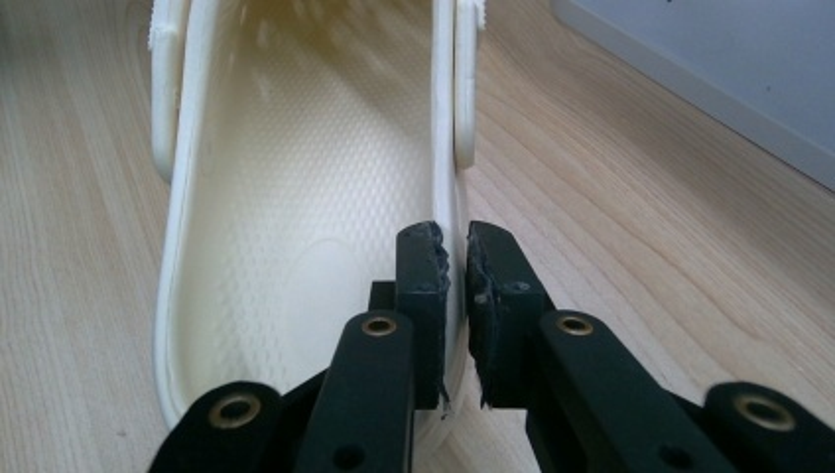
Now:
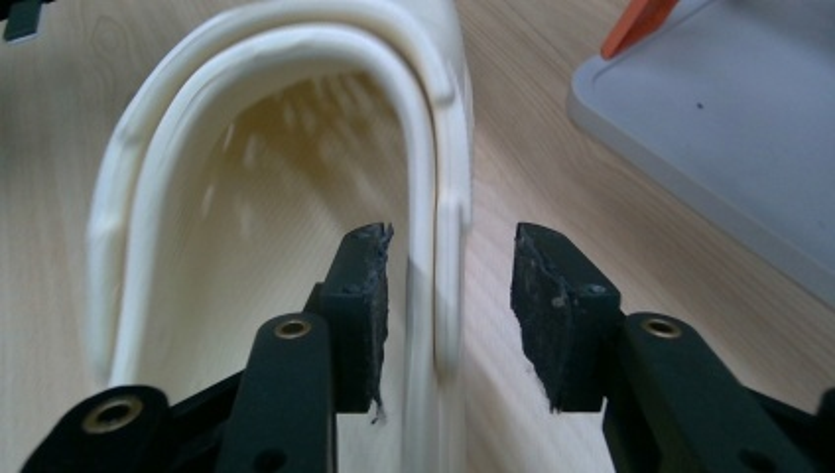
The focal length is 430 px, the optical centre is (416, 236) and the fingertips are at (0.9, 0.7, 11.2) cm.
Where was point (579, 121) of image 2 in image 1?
[563, 17]
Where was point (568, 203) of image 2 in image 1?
[552, 84]
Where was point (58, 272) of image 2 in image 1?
[78, 154]
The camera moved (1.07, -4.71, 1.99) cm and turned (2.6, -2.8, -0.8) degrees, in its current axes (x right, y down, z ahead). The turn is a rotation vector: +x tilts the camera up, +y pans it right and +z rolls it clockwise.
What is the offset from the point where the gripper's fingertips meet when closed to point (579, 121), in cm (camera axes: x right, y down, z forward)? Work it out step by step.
In image 1: (563, 17)
Lens distortion: small
With the camera's turn undone = (563, 17) rotated by (-2.6, 2.8, 0.8) degrees = (586, 40)
Disparity in y = 40 − 121 = -81 px
Pixels from centre = 40 − 236 = -196 px
Depth = (focal length × move down − pixels from centre × move ahead) / disparity = (430 × (-4.71) − (-196) × 1.99) / (-81) = (-2025.3 − (-390.04)) / (-81) = -1635.26 / (-81) = 20.2 cm
Right of the camera = (x − centre x) × depth / focal length = (579 − 416) × 20.2 / 430 = 7.7 cm
Down from the camera = (y − centre y) × depth / focal length = (121 − 236) × 20.2 / 430 = -5.4 cm
Offset = (right, down, depth) − fingertips = (7.7, -5.4, 20.2) − (0.9, 0.7, 11.2) = (6.8, -6.1, 9.0) cm
Would the fingertips close on that exact spot? no
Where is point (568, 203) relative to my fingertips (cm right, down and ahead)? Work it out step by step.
In image 1: (552, 84)
Lens distortion: small
With the camera's turn undone = (552, 84) rotated by (-2.6, 2.8, 0.8) degrees = (575, 105)
Disparity in y = 105 − 203 = -98 px
Pixels from centre = 105 − 236 = -131 px
Depth = (focal length × move down − pixels from centre × move ahead) / disparity = (430 × (-4.71) − (-131) × 1.99) / (-98) = (-2025.3 − (-260.69)) / (-98) = -1764.61 / (-98) = 18.0 cm
Right of the camera = (x − centre x) × depth / focal length = (568 − 416) × 18.0 / 430 = 6.4 cm
Down from the camera = (y − centre y) × depth / focal length = (203 − 236) × 18.0 / 430 = -1.4 cm
Offset = (right, down, depth) − fingertips = (6.4, -1.4, 18.0) − (0.9, 0.7, 11.2) = (5.5, -2.1, 6.8) cm
Would the fingertips close on that exact spot? no
